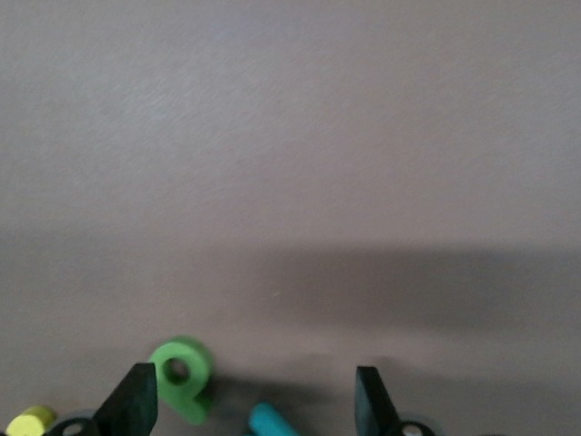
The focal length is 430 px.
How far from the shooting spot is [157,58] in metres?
0.17

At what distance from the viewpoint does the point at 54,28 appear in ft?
0.55

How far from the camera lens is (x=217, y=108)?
0.17m

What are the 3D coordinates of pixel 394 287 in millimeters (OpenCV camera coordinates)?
(40, 27, 165)

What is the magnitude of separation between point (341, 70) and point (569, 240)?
107mm

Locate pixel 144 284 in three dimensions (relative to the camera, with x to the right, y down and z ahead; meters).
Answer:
(-0.058, 0.026, 0.171)

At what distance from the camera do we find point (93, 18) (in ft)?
0.54

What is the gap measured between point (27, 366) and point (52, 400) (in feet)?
0.06

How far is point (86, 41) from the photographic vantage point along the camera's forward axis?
166mm

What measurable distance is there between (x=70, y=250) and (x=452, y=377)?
16.0 centimetres

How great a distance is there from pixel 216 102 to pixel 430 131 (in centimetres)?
8.2

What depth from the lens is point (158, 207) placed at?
6.64 inches

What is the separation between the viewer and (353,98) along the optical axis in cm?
16.2

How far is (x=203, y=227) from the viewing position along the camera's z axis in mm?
168

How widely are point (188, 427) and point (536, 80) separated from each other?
0.19m

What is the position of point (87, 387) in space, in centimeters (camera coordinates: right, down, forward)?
(-8.4, 7.0, 17.5)

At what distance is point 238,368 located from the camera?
0.17m

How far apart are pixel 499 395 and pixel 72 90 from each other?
20.5 cm
